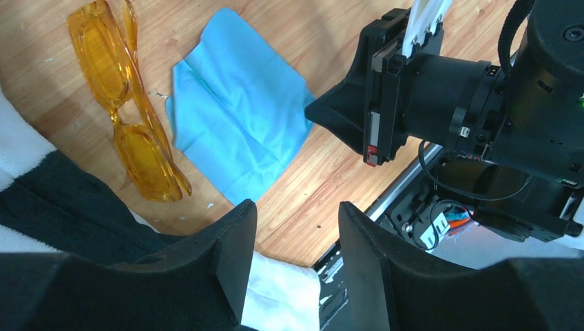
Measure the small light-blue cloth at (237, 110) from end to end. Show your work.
True size ≈ 13.1 cm
Edge pixels: (185, 59), (289, 162)
Size in the image = sqrt((289 - 185)^2 + (162 - 59)^2) = 146 px
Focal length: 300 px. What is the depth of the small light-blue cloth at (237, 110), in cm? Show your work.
Distance = focal length * true size / size in the image = 300 * 13.1 / 146 = 26.9 cm
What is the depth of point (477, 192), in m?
0.327
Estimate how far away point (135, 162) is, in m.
0.228
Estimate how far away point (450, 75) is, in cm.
17.9
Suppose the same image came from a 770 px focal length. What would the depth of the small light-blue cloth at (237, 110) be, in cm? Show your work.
Distance = focal length * true size / size in the image = 770 * 13.1 / 146 = 69.1 cm
